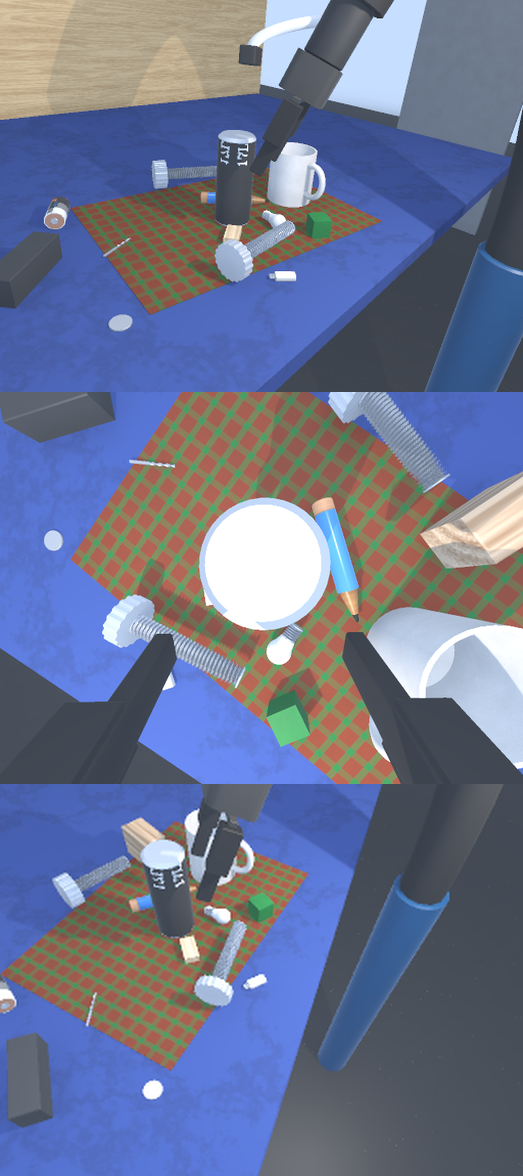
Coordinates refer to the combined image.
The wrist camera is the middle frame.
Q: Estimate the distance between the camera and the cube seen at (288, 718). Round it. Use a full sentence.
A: In camera coordinates, the cube seen at (288, 718) has a depth of 20 cm.
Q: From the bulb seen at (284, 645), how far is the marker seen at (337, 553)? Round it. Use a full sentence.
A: The marker seen at (337, 553) lies at a distance from the bulb seen at (284, 645) of about 9 cm.
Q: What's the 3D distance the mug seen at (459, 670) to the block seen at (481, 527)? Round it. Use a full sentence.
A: The segment joining the mug seen at (459, 670) and the block seen at (481, 527) has a length of 12 cm.
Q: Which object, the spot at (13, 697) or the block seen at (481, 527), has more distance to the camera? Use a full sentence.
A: Comparing the block seen at (481, 527) and the spot at (13, 697), the more distant object is the spot at (13, 697).
